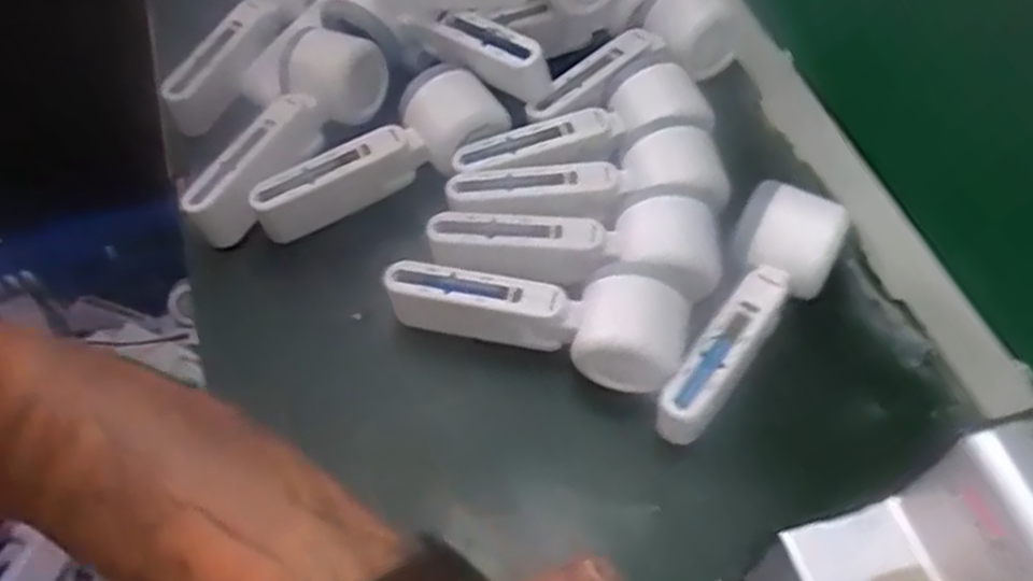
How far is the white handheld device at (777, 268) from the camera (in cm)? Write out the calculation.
Edge pixels: (806, 190), (679, 445)
Actual size ≈ 15.6 cm
Size in pixels = √((806 - 679)² + (445 - 190)²) = 285 px
Focal length ≈ 830 px
Distance from the camera = focal length × actual size / size in pixels = 830 × 15.6 / 285 = 45.4 cm
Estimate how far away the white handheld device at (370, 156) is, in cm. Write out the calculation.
Edge pixels: (268, 236), (487, 87)
Actual size ≈ 16.4 cm
Size in pixels = √((487 - 268)² + (236 - 87)²) = 265 px
Distance from the camera = focal length × actual size / size in pixels = 830 × 16.4 / 265 = 51.4 cm
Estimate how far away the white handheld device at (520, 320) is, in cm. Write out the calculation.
Edge pixels: (381, 279), (684, 345)
Actual size ≈ 17.1 cm
Size in pixels = √((684 - 381)² + (345 - 279)²) = 310 px
Distance from the camera = focal length × actual size / size in pixels = 830 × 17.1 / 310 = 45.8 cm
